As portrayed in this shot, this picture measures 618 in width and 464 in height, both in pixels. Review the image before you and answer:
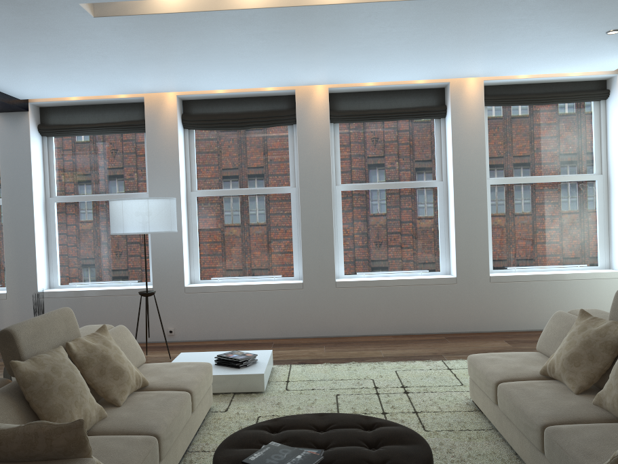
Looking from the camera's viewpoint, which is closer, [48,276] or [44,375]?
[44,375]

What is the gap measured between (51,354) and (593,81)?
22.8 ft

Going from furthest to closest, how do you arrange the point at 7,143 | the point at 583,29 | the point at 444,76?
the point at 7,143
the point at 444,76
the point at 583,29

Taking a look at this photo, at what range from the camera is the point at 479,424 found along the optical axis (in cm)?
407

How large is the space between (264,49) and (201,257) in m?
3.09

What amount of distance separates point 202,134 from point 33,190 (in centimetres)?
219

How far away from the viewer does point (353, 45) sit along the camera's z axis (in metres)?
5.47

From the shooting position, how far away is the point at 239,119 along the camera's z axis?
294 inches

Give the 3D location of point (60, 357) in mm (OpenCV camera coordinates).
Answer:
(-1336, 673, 3196)

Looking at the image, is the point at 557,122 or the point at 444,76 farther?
the point at 557,122

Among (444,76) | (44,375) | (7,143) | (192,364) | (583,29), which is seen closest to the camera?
(44,375)

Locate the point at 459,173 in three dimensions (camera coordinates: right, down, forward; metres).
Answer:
(1.80, -0.70, 7.22)

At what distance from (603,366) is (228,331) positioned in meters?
4.71

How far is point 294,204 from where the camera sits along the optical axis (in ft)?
24.9

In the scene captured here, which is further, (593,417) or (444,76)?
(444,76)

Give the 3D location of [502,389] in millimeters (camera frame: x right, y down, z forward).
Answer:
(1187, 967, 3724)

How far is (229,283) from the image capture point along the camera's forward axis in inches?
295

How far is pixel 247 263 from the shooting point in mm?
7633

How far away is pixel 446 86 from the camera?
7.38 meters

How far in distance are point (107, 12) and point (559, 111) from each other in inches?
219

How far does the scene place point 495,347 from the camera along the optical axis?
6.45m

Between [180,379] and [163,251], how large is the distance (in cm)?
343

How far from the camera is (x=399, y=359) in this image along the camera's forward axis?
239 inches
